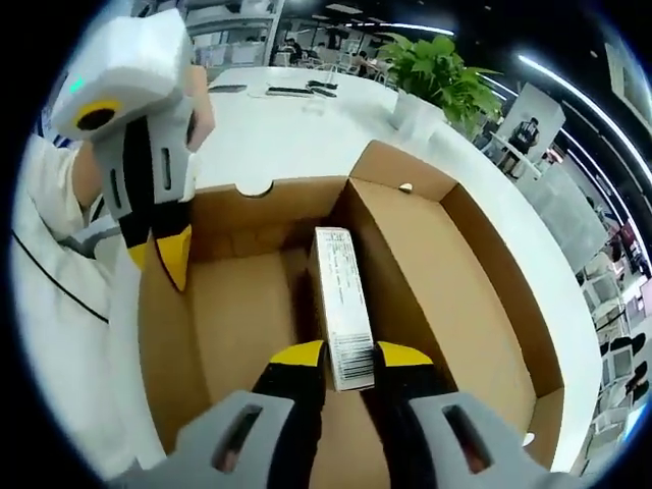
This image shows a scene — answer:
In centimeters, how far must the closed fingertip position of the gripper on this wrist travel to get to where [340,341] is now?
1.7

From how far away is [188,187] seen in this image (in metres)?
0.106

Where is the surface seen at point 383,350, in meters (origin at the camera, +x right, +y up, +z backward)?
(0.020, -0.051, -0.096)

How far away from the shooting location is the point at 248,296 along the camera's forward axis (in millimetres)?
181

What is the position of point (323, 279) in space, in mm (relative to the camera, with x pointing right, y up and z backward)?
(-13, -20, -138)

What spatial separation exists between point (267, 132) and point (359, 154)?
0.616ft

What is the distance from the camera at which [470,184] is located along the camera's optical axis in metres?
0.480

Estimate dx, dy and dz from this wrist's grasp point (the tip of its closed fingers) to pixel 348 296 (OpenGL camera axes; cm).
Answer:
(-0.7, 2.4, -0.8)

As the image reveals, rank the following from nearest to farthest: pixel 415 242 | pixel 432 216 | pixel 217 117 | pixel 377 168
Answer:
pixel 415 242, pixel 377 168, pixel 432 216, pixel 217 117

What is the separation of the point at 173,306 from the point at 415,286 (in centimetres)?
16.7

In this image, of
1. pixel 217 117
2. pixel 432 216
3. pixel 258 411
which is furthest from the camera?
pixel 217 117

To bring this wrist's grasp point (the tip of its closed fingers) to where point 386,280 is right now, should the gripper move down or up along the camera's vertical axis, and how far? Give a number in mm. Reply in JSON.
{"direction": "up", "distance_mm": 34}

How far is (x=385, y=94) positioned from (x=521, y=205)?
895mm

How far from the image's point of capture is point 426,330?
110 mm

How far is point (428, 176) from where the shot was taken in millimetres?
209

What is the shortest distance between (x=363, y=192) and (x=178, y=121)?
0.143 metres

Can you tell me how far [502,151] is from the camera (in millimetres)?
2731

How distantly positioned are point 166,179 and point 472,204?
29.5 cm

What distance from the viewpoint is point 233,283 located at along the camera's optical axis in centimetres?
18.4

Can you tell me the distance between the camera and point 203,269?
0.591ft

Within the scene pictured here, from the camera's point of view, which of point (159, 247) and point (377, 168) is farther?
point (377, 168)

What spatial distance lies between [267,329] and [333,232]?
10.1 cm

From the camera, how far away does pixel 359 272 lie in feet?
0.539

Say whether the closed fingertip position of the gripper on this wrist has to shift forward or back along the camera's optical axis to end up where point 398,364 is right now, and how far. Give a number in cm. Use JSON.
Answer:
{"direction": "back", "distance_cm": 4.6}

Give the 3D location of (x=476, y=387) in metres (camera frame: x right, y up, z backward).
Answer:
(0.084, -0.088, -0.094)

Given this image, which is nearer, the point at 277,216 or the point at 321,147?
the point at 277,216

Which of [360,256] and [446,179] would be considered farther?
[446,179]
